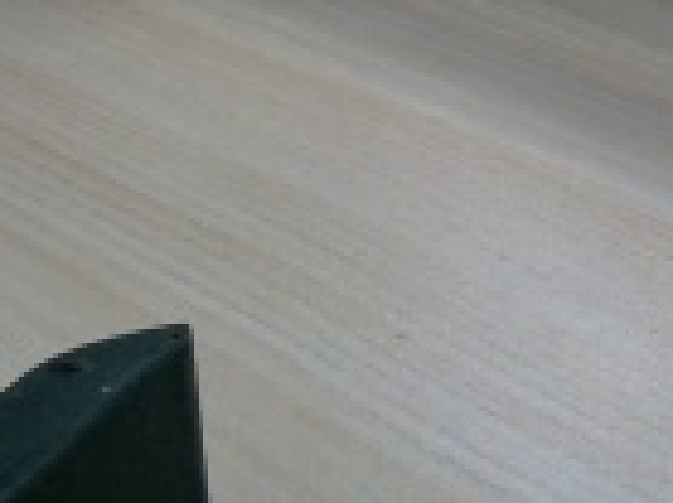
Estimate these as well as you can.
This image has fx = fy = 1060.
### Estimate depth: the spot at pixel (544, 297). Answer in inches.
5.9 inches

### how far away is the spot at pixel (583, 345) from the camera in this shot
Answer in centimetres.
14.3 centimetres

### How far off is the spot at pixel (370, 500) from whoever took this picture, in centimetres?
13.4 centimetres

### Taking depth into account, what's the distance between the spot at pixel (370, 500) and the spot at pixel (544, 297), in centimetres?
3.9 centimetres

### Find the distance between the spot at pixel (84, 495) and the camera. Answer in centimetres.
7.1 centimetres

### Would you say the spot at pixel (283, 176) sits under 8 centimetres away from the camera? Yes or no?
No

